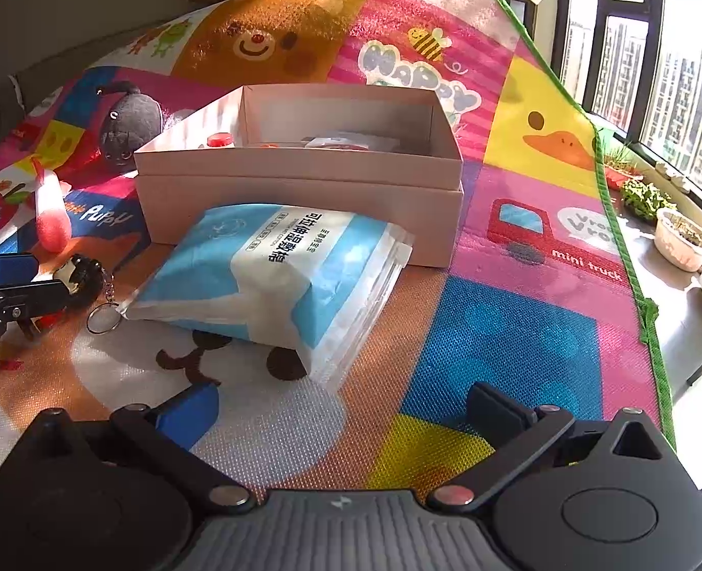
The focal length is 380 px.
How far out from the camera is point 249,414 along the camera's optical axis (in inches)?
5.90

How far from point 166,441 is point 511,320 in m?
0.178

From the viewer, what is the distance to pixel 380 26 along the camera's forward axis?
0.373 meters

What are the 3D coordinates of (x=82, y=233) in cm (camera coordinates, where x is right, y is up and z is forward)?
(-22.4, 4.4, 26.0)

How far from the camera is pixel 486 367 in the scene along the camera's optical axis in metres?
0.171

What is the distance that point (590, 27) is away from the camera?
208.1 centimetres

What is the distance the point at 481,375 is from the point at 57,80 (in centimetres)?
152.9

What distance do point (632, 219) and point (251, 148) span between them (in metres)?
1.970

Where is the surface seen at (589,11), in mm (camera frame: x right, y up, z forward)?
(1930, 2206, 2008)

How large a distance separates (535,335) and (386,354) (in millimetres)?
84

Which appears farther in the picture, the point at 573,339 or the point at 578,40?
the point at 578,40

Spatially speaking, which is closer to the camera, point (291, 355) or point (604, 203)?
point (291, 355)

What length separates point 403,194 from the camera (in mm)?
199

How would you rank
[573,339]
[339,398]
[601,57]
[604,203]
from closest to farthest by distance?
[339,398] < [573,339] < [604,203] < [601,57]

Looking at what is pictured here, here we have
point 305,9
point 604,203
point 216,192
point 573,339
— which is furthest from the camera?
point 305,9

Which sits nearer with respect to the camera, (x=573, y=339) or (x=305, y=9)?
(x=573, y=339)

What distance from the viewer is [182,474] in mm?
59

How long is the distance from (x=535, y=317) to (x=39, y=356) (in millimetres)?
285

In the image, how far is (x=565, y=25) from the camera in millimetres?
2413

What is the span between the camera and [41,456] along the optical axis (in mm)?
56

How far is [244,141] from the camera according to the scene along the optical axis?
1.220 feet

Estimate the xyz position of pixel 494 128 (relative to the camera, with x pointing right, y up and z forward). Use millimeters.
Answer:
(167, 182, 396)

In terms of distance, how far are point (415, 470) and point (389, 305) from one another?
0.299 ft
